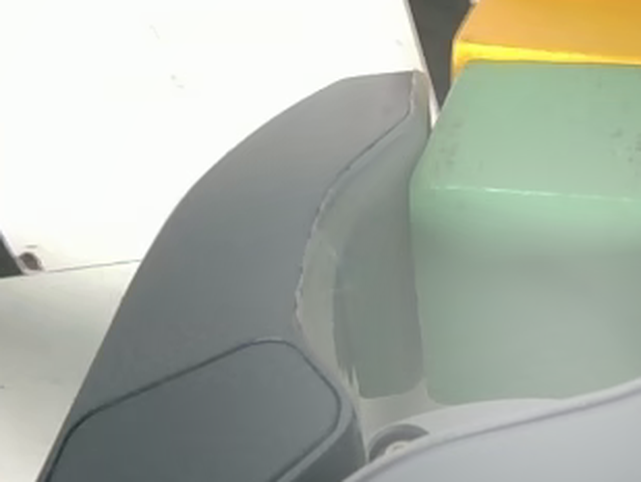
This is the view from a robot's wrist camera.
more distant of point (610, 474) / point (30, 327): point (30, 327)
